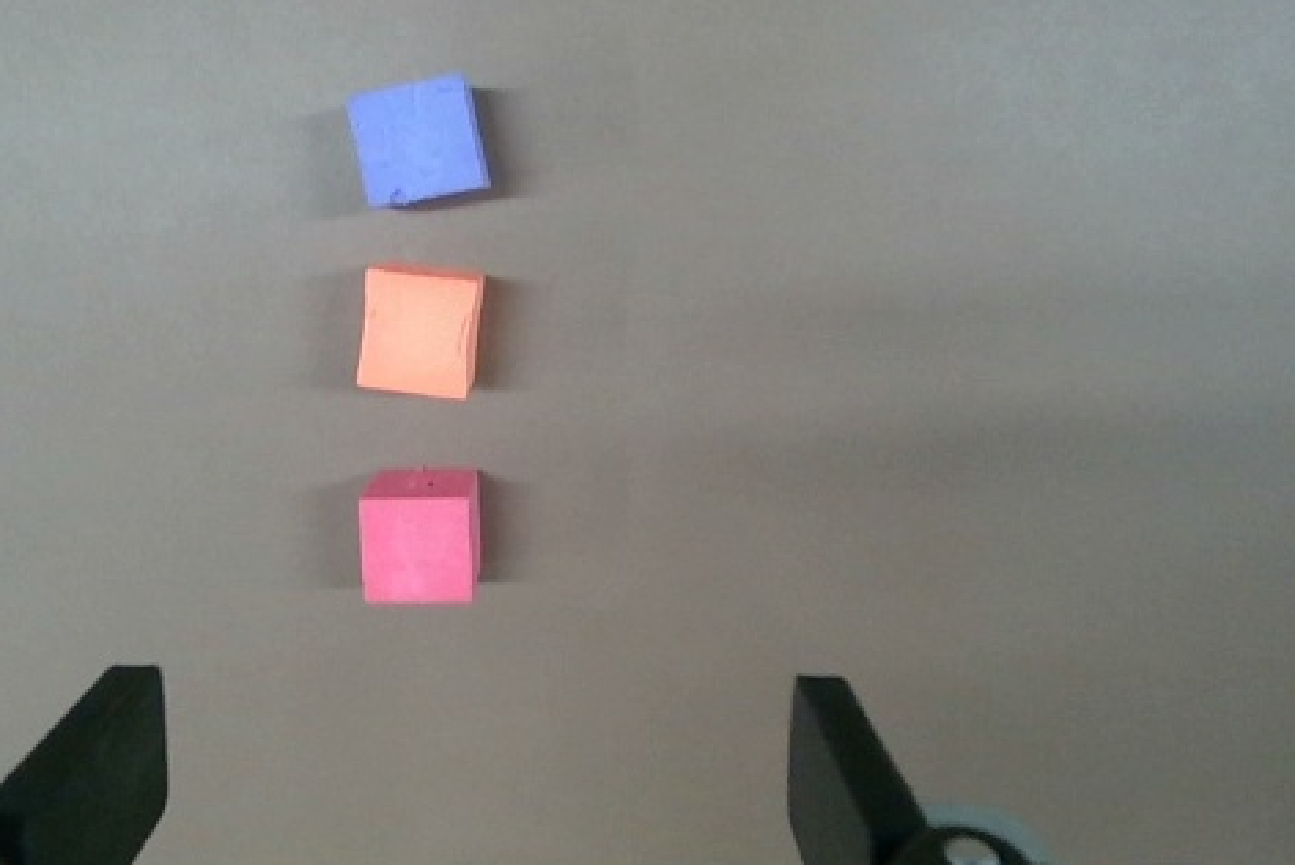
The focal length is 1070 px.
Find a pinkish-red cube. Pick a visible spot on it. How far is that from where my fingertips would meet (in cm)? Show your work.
Where the fingertips would meet: at (479, 735), depth ≈ 16.4 cm
Pinkish-red cube: at (415, 539), depth ≈ 57.4 cm
Ahead = object depth - fingertip depth = 57.4 - 16.4 = 41.0 cm
Right of the fingertips ≈ -6.0 cm
Down from the fingertips ≈ 4.9 cm
Total distance = sqrt(ahead^2 + right^2 + down^2) = sqrt(41.0^2 + (-6.0)^2 + 4.9^2) = 41.7 cm
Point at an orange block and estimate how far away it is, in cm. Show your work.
Pixel: (421, 330)
Edges: (416, 394), (427, 271)
Size in pixels = sqrt((427 - 416)^2 + (394 - 271)^2) = 123 px
Actual size ≈ 6.5 cm
Distance = focal length * actual size / size in pixels = 1070 * 6.5 / 123 = 56.5 cm
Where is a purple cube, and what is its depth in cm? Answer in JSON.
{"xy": [415, 138], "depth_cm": 54.6}
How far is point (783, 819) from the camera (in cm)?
65.1
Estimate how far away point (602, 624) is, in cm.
63.7
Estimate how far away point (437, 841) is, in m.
0.657
